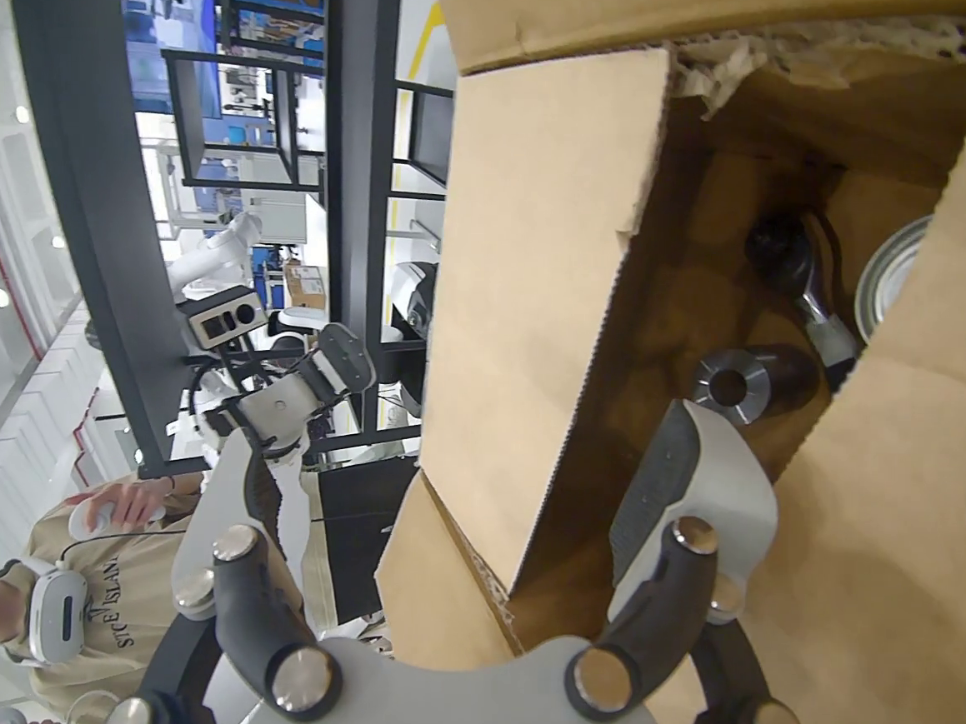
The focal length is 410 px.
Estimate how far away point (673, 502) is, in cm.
7.6
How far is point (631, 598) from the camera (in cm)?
6.6
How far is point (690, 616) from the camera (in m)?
0.062
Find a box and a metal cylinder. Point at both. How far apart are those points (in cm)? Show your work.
Box: pixel (589, 175), depth ~ 11.9 cm
Metal cylinder: pixel (748, 382), depth ~ 18.5 cm
Offset in the image plane ~ 11.2 cm
Depth offset = 18.5 - 11.9 = 6.6 cm
Straight-line distance = sqrt(offset in the image plane**2 + depth offset**2) = sqrt(11.2**2 + 6.6**2) = 13.0 cm
